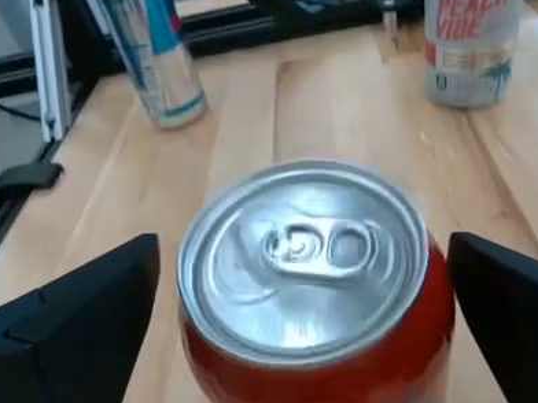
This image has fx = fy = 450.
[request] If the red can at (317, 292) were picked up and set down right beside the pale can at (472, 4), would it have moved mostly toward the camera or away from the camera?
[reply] away from the camera
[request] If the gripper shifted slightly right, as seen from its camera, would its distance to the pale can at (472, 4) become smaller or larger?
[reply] smaller
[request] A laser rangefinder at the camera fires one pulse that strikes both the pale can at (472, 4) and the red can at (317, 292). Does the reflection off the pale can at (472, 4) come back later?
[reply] yes
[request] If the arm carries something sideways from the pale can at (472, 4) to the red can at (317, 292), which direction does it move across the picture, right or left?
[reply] left
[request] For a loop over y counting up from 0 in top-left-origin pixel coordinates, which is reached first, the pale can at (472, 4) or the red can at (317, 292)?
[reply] the pale can
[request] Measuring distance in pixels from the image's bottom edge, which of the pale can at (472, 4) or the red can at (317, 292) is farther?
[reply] the pale can
